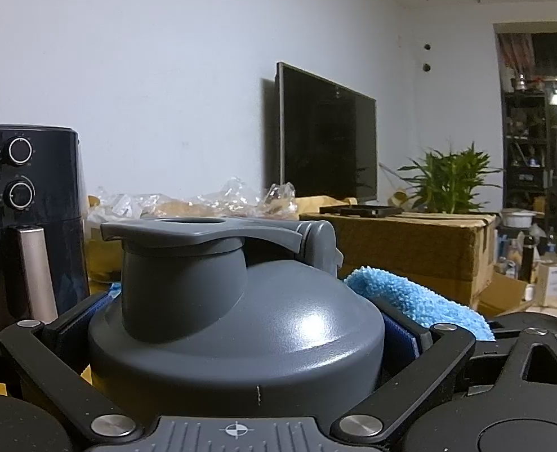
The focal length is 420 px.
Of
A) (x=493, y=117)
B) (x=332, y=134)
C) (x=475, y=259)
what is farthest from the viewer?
(x=493, y=117)

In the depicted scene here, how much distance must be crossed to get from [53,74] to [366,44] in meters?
2.09

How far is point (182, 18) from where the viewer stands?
123.9 cm

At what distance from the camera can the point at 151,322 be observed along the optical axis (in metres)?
0.09

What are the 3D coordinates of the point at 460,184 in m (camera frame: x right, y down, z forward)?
(0.895, -0.193, 1.915)

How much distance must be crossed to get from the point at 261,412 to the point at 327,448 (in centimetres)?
2.7

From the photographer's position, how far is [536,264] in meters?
1.90

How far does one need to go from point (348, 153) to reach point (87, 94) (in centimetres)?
137.2

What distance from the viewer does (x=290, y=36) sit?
1762 millimetres

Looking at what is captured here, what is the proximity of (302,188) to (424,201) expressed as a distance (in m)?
0.73

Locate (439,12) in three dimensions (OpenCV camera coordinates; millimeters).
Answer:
(1449, -1818, 3123)

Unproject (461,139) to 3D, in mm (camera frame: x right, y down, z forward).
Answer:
(1532, -695, 3200)

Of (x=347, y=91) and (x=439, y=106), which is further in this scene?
(x=439, y=106)

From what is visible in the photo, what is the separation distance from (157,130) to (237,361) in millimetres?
1218

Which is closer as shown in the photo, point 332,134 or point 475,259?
point 475,259

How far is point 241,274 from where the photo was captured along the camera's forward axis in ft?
0.34

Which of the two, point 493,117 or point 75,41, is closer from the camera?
point 75,41

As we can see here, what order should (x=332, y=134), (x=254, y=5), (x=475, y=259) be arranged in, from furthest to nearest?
(x=332, y=134) → (x=254, y=5) → (x=475, y=259)

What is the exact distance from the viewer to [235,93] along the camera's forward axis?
1486 mm

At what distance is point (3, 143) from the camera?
436 mm

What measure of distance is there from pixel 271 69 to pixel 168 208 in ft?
3.74

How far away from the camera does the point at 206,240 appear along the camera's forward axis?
9.3cm

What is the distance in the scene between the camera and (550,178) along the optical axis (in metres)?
3.11
